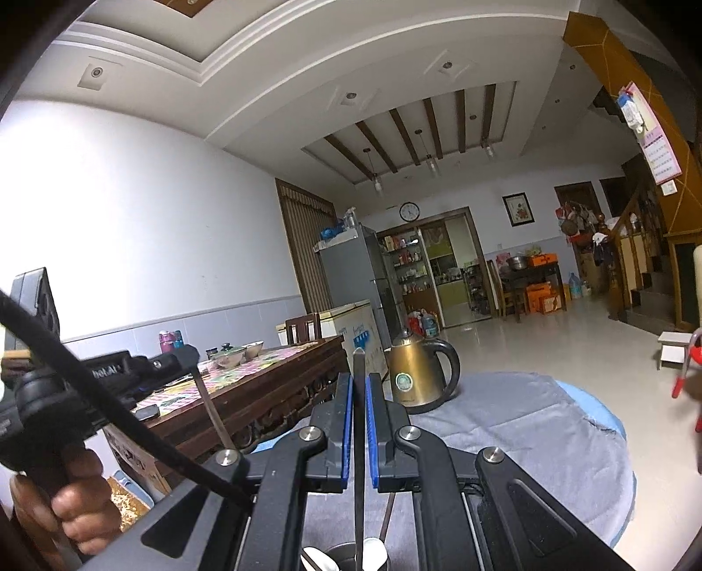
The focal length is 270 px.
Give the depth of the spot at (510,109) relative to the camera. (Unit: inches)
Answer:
88.8 in or so.
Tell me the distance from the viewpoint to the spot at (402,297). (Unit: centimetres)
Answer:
487.6 cm, roughly.
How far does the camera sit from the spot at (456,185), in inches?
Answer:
It's roughly 166.3 in from the lens.
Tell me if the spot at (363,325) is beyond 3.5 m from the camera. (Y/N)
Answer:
N
